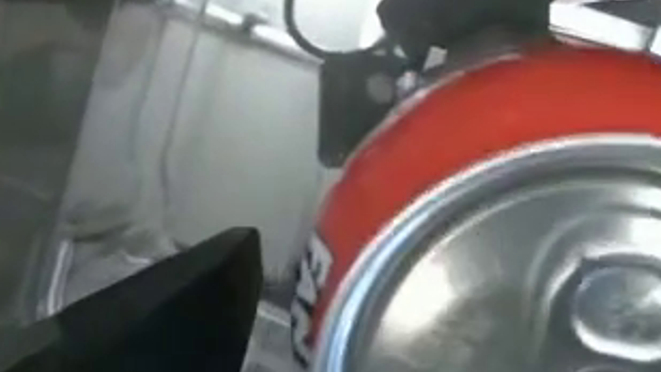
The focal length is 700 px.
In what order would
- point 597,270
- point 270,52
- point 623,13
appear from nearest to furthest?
point 597,270, point 623,13, point 270,52

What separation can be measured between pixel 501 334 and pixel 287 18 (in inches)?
5.14

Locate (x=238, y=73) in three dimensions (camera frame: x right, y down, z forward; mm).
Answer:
(-23, -30, 188)

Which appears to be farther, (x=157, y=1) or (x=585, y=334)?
(x=157, y=1)

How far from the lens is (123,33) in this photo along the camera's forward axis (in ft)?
0.630

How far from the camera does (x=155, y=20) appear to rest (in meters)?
0.189

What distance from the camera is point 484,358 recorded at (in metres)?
0.069

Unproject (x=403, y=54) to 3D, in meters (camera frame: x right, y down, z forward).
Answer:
(0.019, -0.034, 0.176)

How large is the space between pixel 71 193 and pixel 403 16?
10.6 centimetres

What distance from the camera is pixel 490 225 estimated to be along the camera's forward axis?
6.5 centimetres

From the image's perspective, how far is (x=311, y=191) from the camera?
192 mm

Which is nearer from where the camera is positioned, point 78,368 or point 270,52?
point 78,368

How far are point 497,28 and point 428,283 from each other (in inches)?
4.61

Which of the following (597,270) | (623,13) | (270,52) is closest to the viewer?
(597,270)

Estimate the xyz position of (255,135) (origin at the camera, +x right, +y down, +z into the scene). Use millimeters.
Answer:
(-19, -14, 191)

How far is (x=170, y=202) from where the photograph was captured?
0.202 m

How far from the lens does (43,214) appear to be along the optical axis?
0.694ft

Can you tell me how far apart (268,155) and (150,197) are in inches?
1.42

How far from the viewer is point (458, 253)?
0.218 feet

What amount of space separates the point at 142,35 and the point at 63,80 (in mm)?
26

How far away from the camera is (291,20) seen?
0.594 ft

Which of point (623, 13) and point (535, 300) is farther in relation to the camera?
point (623, 13)
